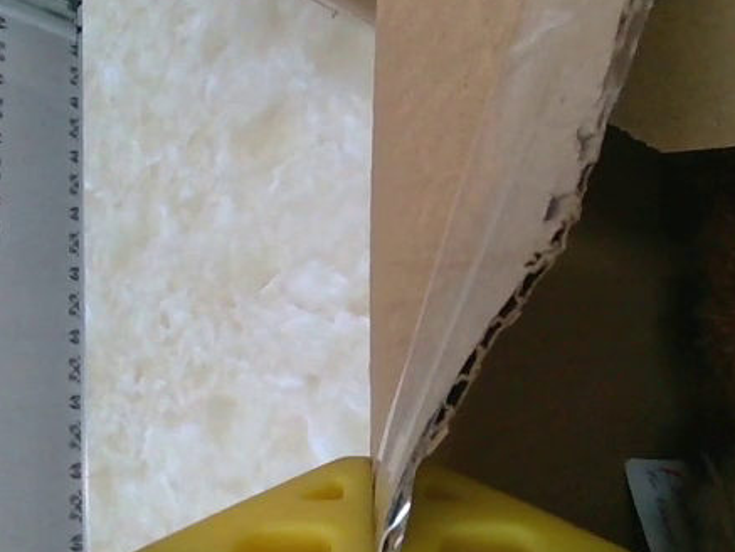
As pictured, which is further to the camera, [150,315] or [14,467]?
[14,467]

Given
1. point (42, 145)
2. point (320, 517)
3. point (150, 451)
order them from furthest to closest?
1. point (42, 145)
2. point (150, 451)
3. point (320, 517)

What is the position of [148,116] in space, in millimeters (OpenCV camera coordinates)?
(-168, -122, 506)

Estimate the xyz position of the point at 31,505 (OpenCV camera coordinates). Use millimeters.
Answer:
(-279, 190, 555)

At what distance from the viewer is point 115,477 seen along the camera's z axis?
1.598 feet

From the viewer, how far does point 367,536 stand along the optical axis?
0.070 metres

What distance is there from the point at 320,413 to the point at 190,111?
0.242m

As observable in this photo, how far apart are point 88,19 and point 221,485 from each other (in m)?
0.430

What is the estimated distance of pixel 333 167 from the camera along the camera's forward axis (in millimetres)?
376

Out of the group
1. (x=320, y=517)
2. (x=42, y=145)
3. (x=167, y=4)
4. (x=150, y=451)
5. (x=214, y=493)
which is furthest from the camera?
(x=42, y=145)

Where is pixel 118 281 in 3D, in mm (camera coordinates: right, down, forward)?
(-190, 4, 509)

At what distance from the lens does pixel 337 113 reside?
37.9cm

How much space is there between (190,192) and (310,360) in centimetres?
16.5

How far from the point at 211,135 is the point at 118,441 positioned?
0.232m

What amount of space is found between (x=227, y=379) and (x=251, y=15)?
240mm

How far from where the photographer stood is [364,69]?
1.209ft

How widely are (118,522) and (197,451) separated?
10.6 centimetres

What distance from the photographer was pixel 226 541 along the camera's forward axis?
70 millimetres

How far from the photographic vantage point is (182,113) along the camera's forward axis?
1.567ft

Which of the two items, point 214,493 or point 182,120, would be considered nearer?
point 214,493

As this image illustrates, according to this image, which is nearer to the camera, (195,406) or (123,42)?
(195,406)

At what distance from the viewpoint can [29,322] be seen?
586 millimetres

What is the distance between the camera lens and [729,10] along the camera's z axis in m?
0.101
